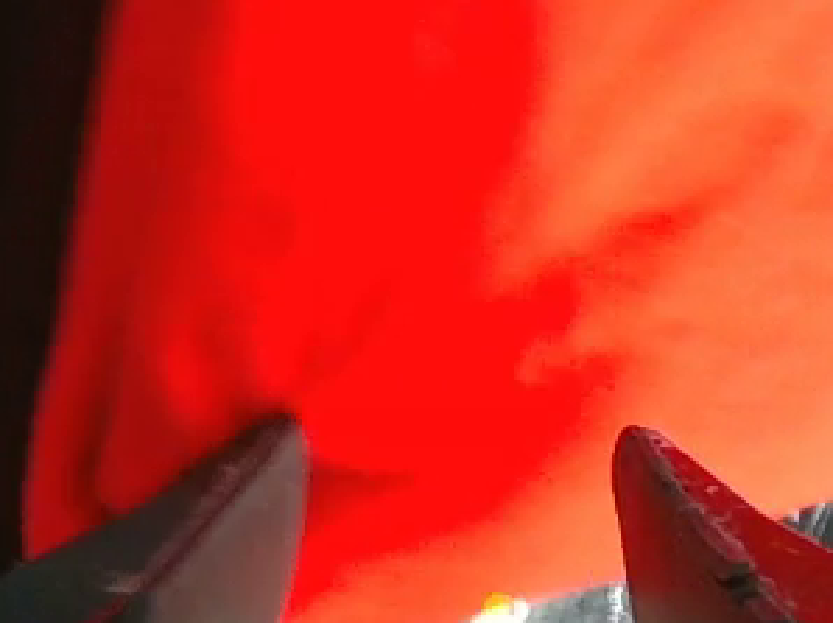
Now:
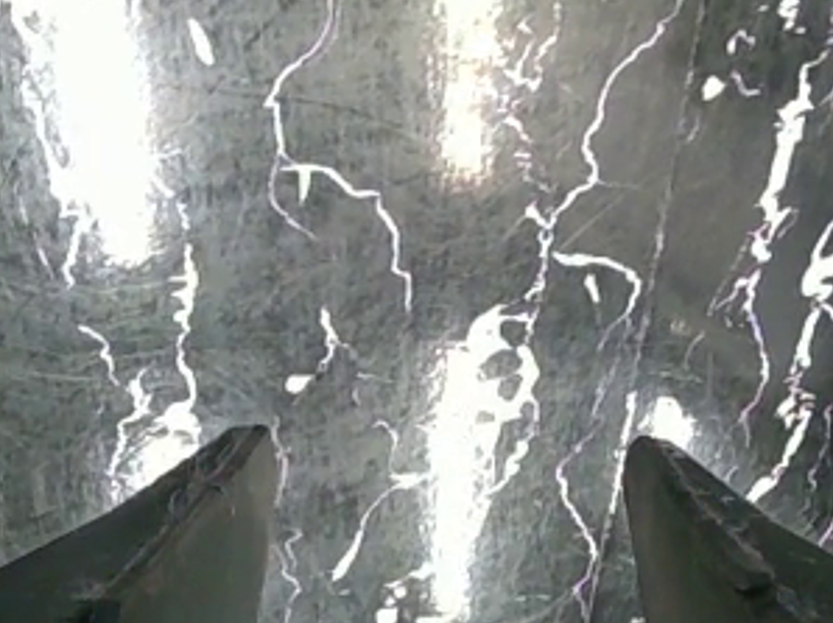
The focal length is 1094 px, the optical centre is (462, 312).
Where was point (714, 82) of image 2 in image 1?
out of view
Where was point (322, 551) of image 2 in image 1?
out of view
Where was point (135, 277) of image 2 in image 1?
hidden
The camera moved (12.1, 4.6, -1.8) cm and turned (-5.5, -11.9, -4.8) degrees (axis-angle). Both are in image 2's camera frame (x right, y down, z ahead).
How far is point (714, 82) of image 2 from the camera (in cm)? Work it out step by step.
In image 1: out of view, so can't triangulate
Depth by eye ~ 29.6 cm
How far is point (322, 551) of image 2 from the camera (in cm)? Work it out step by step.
In image 1: out of view, so can't triangulate
Depth by eye ~ 32.0 cm
